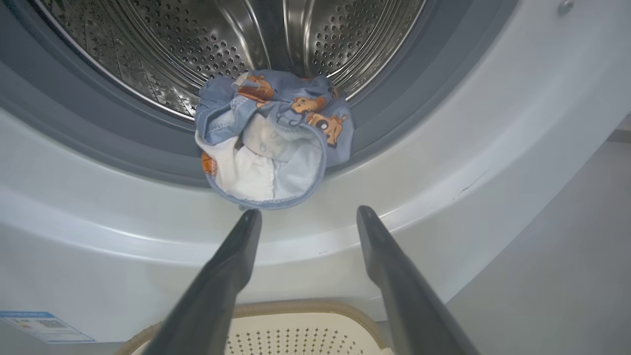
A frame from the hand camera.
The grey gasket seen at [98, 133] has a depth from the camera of 6 in.
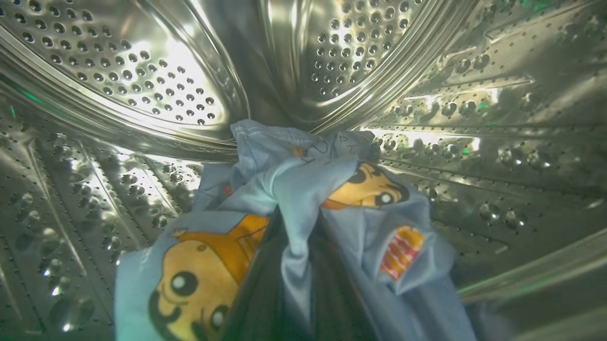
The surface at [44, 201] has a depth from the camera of 7 in.
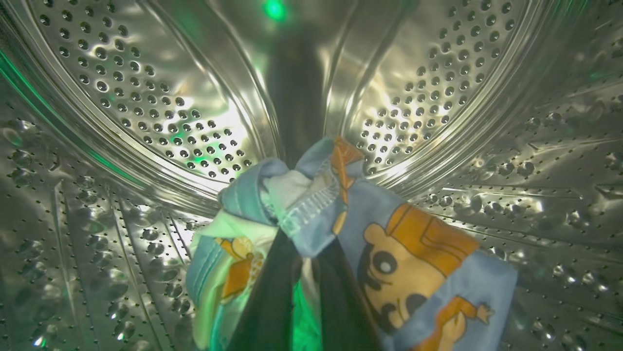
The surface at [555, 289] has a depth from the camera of 6 in.
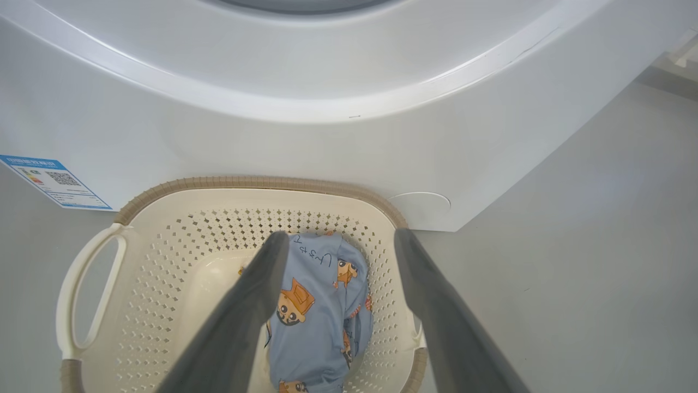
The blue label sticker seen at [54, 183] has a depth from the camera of 11 in.
